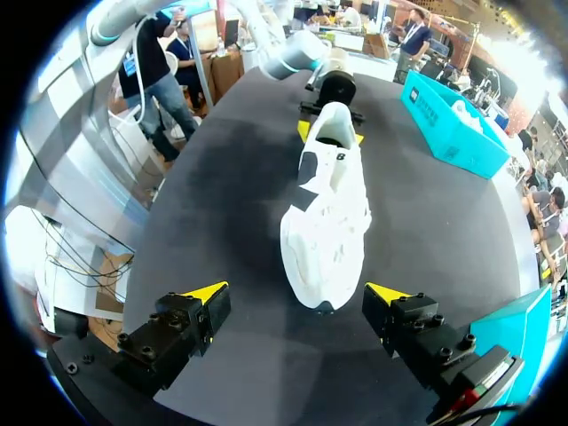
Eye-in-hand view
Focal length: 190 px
Guess how far the surface at x=303, y=217 is from the lens. I need it in centimeters.

About 21.9 cm

i need the depth for the surface at x=158, y=217
I need it in centimeters.

About 28.7 cm

Estimate depth: the surface at x=149, y=205. I need it in centimeters.

About 60.9 cm

Relative to the camera, is the surface at x=426, y=291 farther off than the surface at x=385, y=360? Return a boolean.

True

